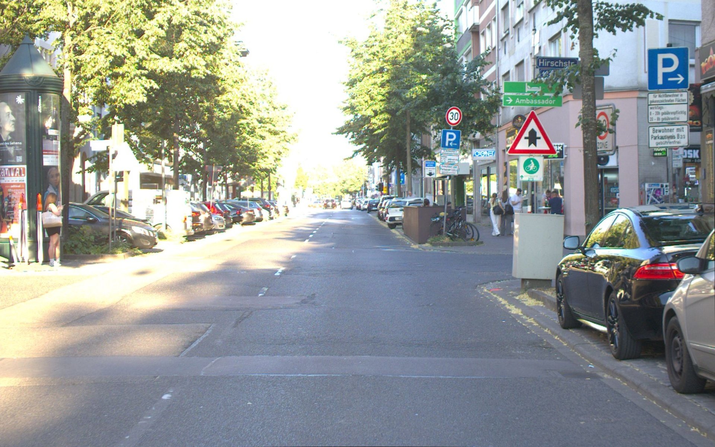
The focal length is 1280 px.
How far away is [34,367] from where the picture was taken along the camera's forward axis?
11687 millimetres

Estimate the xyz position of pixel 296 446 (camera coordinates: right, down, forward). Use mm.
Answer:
(-365, 1415, 7998)

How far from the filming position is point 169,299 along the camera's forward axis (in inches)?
762

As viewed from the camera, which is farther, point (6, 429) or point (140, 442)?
point (6, 429)

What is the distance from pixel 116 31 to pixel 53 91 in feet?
8.12

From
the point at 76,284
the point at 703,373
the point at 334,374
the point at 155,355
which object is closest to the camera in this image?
the point at 703,373

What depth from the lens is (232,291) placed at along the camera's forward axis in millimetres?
20840

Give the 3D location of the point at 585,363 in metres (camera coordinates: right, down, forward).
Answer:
(2.28, 1.42, 12.66)

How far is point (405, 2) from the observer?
215ft

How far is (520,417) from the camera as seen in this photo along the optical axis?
361 inches

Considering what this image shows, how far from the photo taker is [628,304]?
1125 cm

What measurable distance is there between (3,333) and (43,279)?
9.65 metres

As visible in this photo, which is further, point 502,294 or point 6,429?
point 502,294

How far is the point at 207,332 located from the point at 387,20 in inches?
2129

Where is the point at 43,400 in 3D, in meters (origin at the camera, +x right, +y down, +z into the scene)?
(-2.42, 1.40, 9.88)

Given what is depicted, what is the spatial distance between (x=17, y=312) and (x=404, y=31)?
51201 mm

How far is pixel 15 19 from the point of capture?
112 feet

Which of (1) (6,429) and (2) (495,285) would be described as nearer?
(1) (6,429)

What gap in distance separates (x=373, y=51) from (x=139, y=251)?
36.1 m

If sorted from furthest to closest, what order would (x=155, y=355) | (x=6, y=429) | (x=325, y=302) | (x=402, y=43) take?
(x=402, y=43) > (x=325, y=302) > (x=155, y=355) > (x=6, y=429)

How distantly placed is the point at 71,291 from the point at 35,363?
9.33 m

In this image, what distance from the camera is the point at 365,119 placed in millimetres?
69934

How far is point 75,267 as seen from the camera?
28491 mm
